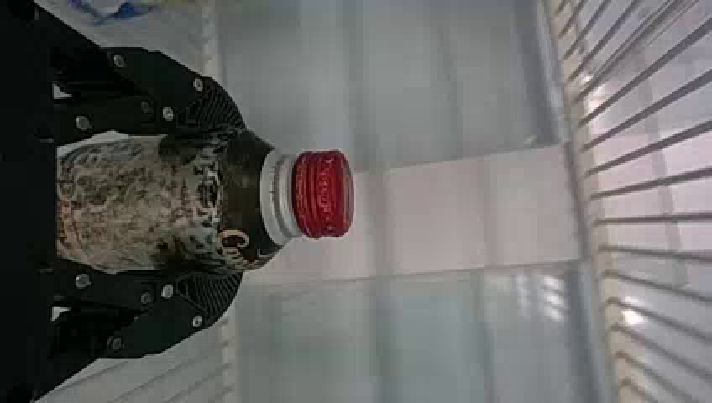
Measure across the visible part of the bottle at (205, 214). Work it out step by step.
True size ≈ 5.7 cm
Opposite edges: (205, 135), (205, 269)
Size in pixels = 269 - 135 = 134 px
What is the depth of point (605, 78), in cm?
21.2
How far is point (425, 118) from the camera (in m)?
0.299
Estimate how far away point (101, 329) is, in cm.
10.6
